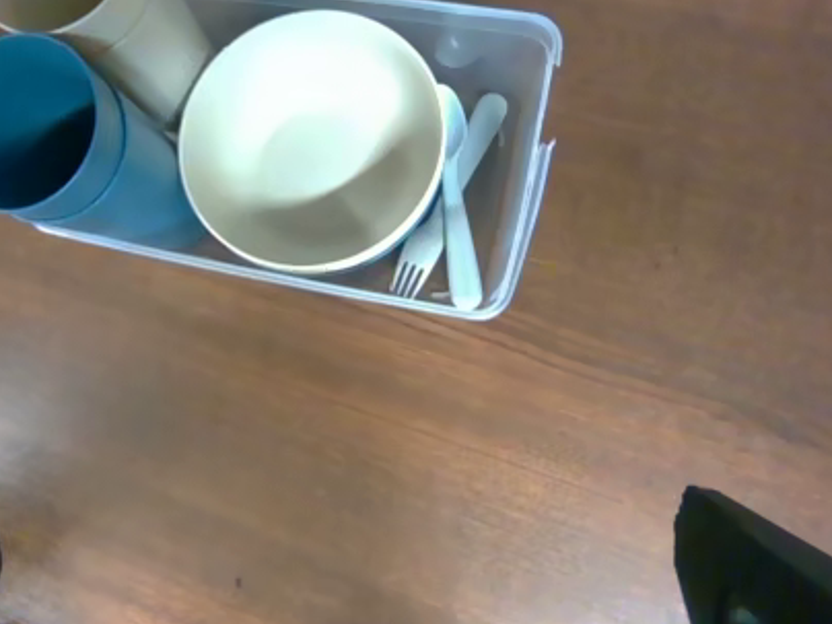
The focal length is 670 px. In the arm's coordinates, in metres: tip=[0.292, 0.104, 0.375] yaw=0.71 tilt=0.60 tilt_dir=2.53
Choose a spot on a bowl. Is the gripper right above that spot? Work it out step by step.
Bowl: pixel (309, 130)
Going straight down, the gripper lands at: (415, 419)
Gap right in the image: about -0.072 m
Gap up in the image: about 0.209 m
Image right, in the arm's axes = (cos(yaw), sin(yaw)) = (cos(0.71), sin(0.71)) = (0.758, 0.652)
Image up, in the arm's axes = (-sin(yaw), cos(yaw)) = (-0.652, 0.758)
Move = gap right * image right + gap up * image up = -0.072 * (0.758, 0.652) + 0.209 * (-0.652, 0.758) = (-0.191, 0.111) m
New position = tip + move = (0.292, 0.104) + (-0.191, 0.111) = (0.101, 0.215) m
Distance to move = sqrt((-0.191)^2 + 0.111^2) = 0.221 m
Lined up (within 0.02 m)? 0.221 >= 0.02, so no
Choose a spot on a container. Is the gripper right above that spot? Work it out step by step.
Container: pixel (493, 50)
Going straight down, the gripper lands at: (415, 419)
Gap right in the image: about 0.056 m
Gap up in the image: about 0.240 m
Image right, in the arm's axes = (cos(yaw), sin(yaw)) = (cos(0.71), sin(0.71)) = (0.758, 0.652)
Image up, in the arm's axes = (-sin(yaw), cos(yaw)) = (-0.652, 0.758)
Move = gap right * image right + gap up * image up = 0.056 * (0.758, 0.652) + 0.240 * (-0.652, 0.758) = (-0.114, 0.218) m
New position = tip + move = (0.292, 0.104) + (-0.114, 0.218) = (0.178, 0.322) m
Distance to move = sqrt((-0.114)^2 + 0.218^2) = 0.246 m
Lined up (within 0.02 m)? 0.246 >= 0.02, so no
